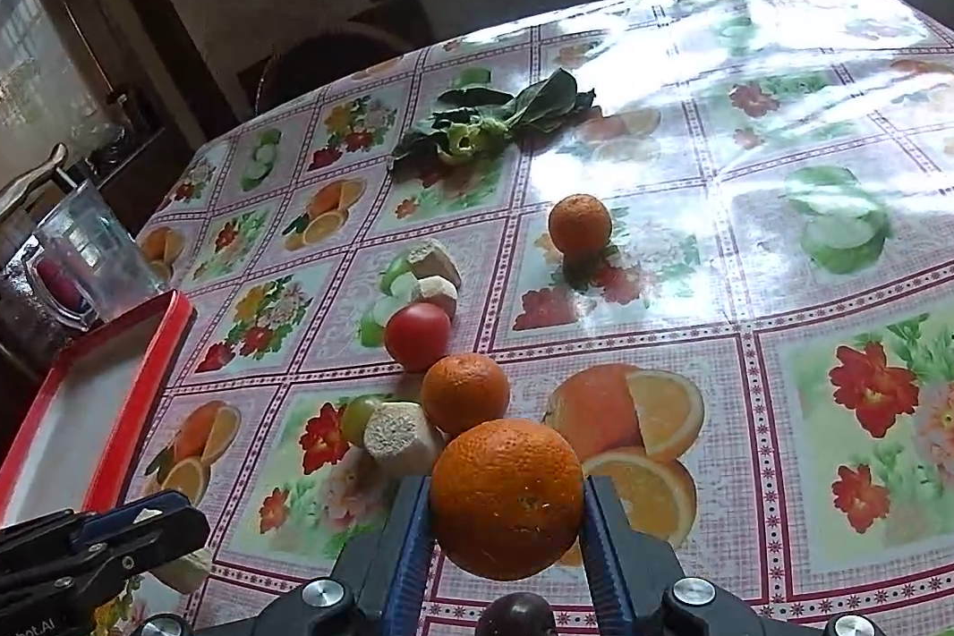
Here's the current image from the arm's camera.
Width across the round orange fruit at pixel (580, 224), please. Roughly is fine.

around 3 cm

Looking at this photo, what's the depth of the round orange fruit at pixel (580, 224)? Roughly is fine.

around 28 cm

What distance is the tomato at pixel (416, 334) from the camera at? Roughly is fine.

around 26 cm

